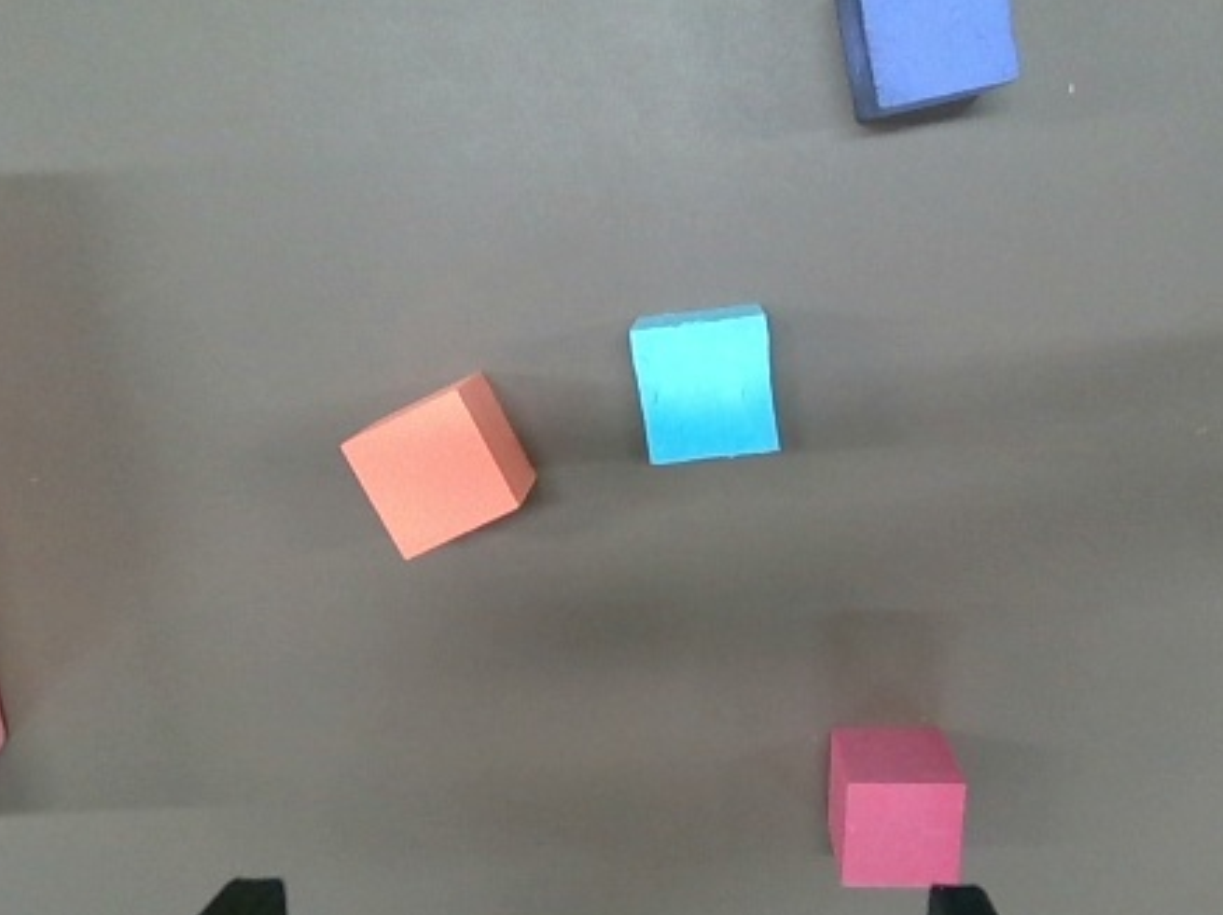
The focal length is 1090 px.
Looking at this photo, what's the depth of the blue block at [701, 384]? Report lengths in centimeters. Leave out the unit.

47.4

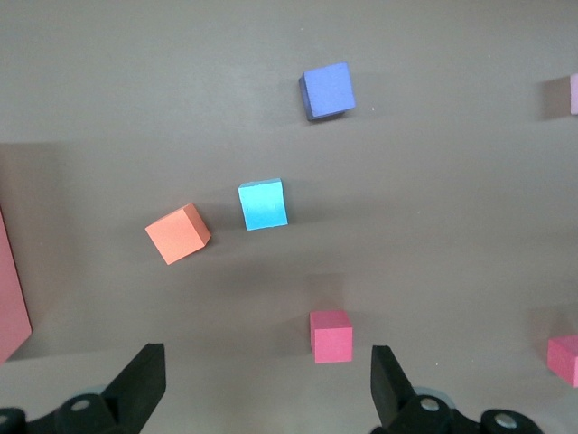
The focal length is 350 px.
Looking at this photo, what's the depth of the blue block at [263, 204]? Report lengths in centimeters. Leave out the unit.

48.1

